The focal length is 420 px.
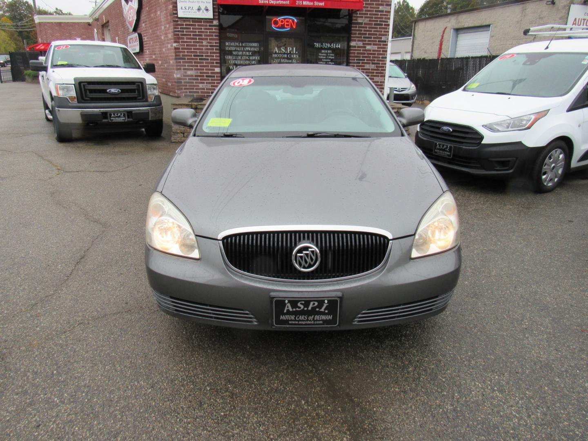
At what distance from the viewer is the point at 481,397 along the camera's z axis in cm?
217

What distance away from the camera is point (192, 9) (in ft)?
30.3

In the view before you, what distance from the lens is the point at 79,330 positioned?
2686 millimetres

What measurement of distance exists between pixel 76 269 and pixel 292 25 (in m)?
8.31

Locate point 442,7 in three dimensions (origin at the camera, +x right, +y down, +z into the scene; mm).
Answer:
(23891, -34370, 67812)

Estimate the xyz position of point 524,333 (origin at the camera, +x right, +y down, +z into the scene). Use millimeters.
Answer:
(1483, 729, 2703)

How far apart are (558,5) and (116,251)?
74.3 ft

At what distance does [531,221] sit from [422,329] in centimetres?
275

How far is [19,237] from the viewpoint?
4094 mm

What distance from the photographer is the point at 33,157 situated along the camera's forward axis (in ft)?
23.9

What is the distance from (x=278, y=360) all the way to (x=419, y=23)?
1200 inches

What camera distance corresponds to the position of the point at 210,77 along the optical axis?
32.2 ft

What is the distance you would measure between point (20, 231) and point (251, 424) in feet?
11.4

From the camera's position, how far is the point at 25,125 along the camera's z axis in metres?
10.5

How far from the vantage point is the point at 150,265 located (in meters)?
2.27

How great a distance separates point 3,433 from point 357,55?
33.1 feet

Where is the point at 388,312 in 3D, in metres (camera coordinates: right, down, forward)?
(0.49, 0.48, 2.19)

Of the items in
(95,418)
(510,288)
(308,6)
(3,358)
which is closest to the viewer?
(95,418)

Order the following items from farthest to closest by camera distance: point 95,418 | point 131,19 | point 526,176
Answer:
point 131,19 > point 526,176 > point 95,418

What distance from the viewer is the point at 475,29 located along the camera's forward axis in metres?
24.2

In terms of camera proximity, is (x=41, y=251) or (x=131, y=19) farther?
(x=131, y=19)

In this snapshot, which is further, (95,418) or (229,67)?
(229,67)

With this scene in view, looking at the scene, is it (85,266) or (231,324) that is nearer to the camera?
(231,324)
